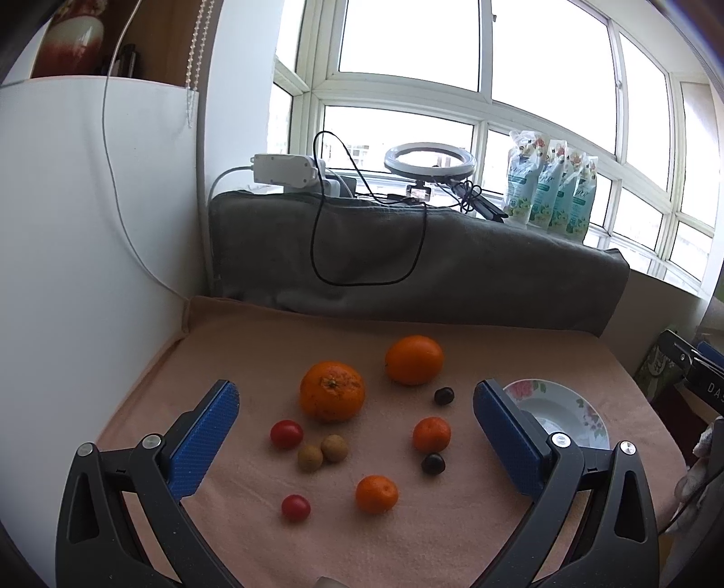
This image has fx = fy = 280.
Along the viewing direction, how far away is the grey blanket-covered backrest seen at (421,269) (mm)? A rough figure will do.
406 mm
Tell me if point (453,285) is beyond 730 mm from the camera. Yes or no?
no
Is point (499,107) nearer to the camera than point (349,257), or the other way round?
point (349,257)
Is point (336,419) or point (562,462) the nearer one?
point (562,462)
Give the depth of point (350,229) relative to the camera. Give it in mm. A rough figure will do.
384 mm
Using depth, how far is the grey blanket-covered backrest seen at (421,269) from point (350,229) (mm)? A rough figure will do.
120 mm
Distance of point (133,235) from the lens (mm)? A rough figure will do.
254 mm
